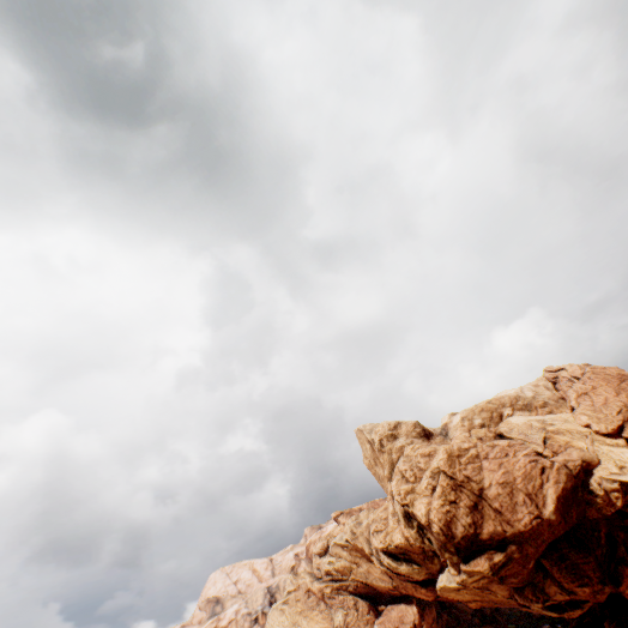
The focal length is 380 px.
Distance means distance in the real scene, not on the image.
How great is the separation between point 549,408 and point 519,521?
80.9 ft

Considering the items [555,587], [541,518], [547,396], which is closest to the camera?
[541,518]

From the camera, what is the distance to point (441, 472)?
5001 centimetres

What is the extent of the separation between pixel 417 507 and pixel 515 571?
44.1ft

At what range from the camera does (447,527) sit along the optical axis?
46.4 meters

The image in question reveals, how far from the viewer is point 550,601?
48055 millimetres

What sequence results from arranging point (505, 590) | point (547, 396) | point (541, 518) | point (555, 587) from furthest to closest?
1. point (547, 396)
2. point (505, 590)
3. point (555, 587)
4. point (541, 518)

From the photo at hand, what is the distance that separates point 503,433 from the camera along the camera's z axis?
55.0 m

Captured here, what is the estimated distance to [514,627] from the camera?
241 ft

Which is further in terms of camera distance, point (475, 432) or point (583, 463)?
point (475, 432)

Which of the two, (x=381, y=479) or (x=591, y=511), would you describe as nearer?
(x=591, y=511)

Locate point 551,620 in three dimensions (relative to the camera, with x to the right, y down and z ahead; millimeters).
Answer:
(44620, 57408, 67836)

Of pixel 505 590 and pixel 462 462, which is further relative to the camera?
pixel 505 590

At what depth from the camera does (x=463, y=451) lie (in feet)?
165

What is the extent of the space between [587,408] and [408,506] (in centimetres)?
3076

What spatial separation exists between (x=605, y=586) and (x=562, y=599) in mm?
5708

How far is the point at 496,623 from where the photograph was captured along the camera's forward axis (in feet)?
241

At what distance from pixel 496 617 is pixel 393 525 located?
32.7 meters

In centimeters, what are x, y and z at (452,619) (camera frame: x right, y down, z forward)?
(2808, 6155, 7391)

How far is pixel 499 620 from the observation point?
7383cm

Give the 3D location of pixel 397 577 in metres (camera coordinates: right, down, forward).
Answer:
(15.75, 49.13, 69.03)

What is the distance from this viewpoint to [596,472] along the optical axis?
4761 cm

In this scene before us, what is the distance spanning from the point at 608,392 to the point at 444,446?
2545cm
